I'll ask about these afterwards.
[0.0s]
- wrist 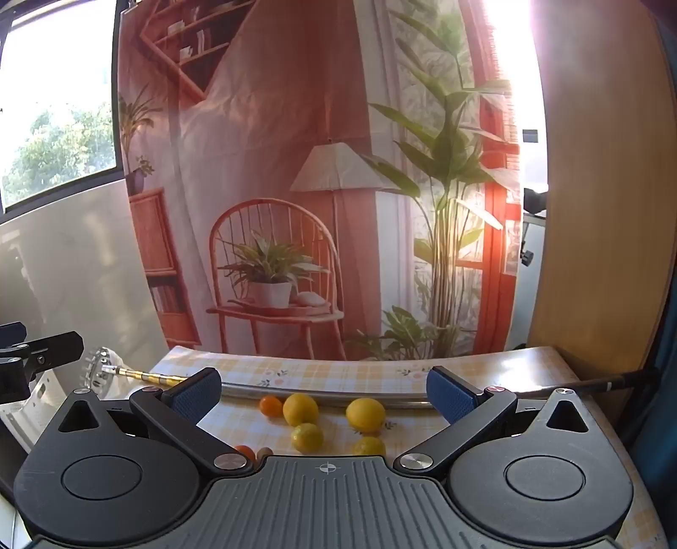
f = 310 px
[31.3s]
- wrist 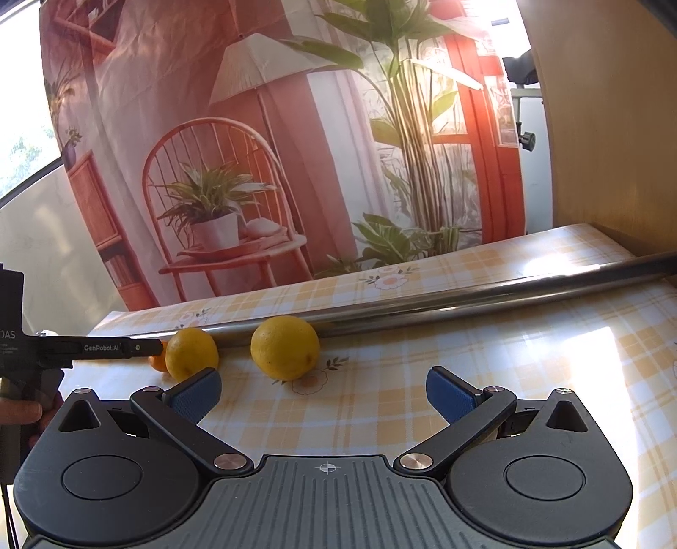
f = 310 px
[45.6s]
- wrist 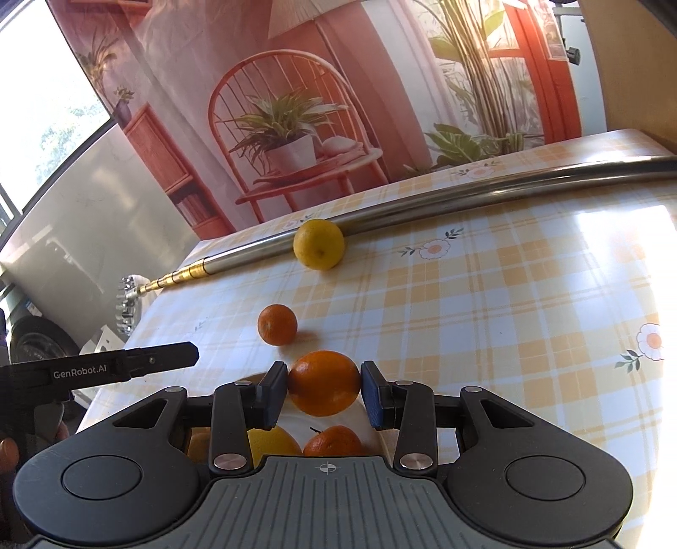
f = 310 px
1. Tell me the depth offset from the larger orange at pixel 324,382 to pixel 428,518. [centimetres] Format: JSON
{"result_cm": -8.7}
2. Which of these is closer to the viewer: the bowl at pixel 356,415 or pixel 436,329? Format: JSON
{"result": "bowl at pixel 356,415"}
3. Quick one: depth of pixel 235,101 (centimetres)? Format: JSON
{"result_cm": 66.7}
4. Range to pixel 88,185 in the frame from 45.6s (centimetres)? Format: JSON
{"result_cm": 98.9}
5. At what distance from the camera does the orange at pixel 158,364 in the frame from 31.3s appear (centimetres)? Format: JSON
{"result_cm": 31.2}
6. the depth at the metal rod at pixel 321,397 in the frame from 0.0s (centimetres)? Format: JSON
{"result_cm": 51.0}
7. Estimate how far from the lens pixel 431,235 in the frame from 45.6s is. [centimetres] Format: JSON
{"result_cm": 30.8}
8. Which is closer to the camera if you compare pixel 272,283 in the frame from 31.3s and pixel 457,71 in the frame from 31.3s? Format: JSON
{"result": "pixel 457,71 in the frame from 31.3s"}
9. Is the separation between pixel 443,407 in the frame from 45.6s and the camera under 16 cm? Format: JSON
{"result": true}
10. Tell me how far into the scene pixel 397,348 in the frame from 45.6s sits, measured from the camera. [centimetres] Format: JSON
{"result_cm": 23.2}
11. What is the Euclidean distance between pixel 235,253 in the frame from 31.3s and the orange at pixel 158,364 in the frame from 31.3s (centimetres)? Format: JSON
{"result_cm": 49.0}
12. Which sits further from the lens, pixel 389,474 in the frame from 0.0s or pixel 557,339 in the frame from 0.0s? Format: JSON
{"result": "pixel 557,339 in the frame from 0.0s"}
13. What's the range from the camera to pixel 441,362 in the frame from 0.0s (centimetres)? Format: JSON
{"result_cm": 60.3}
